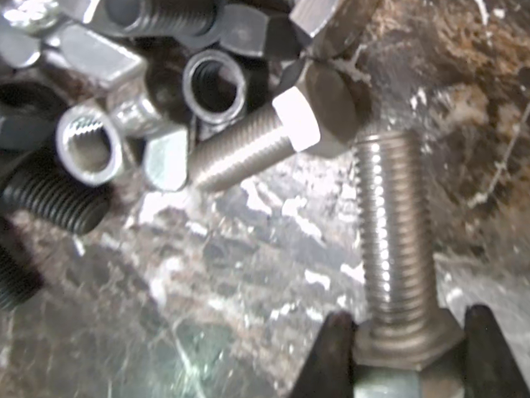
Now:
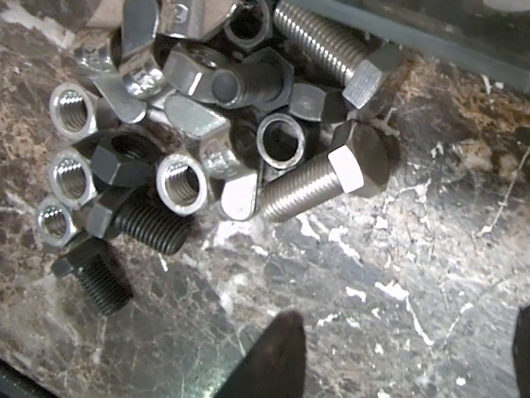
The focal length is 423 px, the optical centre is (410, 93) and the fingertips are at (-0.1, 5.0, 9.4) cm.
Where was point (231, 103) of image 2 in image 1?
[132, 26]
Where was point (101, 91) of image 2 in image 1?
out of view
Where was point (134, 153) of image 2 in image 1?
[31, 107]
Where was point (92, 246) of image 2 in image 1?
out of view
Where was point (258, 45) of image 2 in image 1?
out of view
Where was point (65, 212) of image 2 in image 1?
out of view
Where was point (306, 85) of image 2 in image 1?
[242, 7]
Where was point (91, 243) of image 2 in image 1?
out of view
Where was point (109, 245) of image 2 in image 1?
[9, 224]
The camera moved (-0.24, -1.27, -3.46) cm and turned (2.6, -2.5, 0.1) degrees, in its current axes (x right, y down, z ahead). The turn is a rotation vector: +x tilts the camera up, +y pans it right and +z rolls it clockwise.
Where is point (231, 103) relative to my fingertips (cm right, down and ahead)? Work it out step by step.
Match in image 1: (132, 26)
Lens distortion: small
With the camera's turn undone = (132, 26) rotated by (-2.6, 2.5, -0.1) degrees = (159, 48)
Disparity in x = 159 - 231 = -72 px
Pixels from centre = 159 - 410 = -251 px
Depth = (focal length * move right - pixels from centre * move ahead) / disparity = (423 * (-0.24) - (-251) * (-3.46)) / (-72) = (-101.52 - 868.46) / (-72) = -969.98 / (-72) = 13.5 cm
Right of the camera = (x - centre x) * depth / focal length = (231 - 410) * 13.5 / 423 = -5.7 cm
Down from the camera = (y - centre y) * depth / focal length = (103 - 93) * 13.5 / 423 = 0.3 cm
From the fingertips = (right, down, depth) - fingertips = (-5.7, 0.3, 13.5) - (-0.1, 5.0, 9.4) = (-5.6, -4.7, 4.1) cm
Is that point where the fingertips would close? no
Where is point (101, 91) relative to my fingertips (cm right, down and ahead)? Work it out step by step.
Match in image 1: out of view, so can't triangulate
Depth: about 17.4 cm
Right of the camera = (x - centre x) * depth / focal length = (101 - 410) * 17.4 / 423 = -12.7 cm
Down from the camera = (y - centre y) * depth / focal length = (91 - 93) * 17.4 / 423 = -0.1 cm
From the fingertips = (right, down, depth) - fingertips = (-12.7, -0.1, 17.4) - (-0.1, 5.0, 9.4) = (-12.6, -5.1, 8.0) cm
Is that point where the fingertips would close? no
